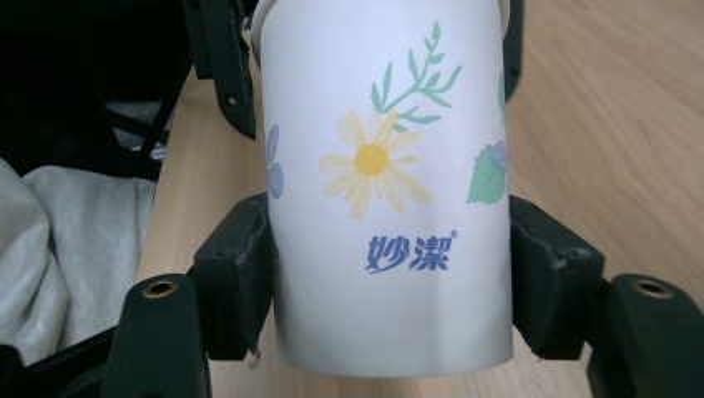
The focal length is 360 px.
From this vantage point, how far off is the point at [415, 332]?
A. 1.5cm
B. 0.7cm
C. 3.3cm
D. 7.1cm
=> D
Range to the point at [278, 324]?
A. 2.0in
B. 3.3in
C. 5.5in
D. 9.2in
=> B
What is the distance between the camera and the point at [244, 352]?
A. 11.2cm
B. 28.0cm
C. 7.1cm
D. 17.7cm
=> C
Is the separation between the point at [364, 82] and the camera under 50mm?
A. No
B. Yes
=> A
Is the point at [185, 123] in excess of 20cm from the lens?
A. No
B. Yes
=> B
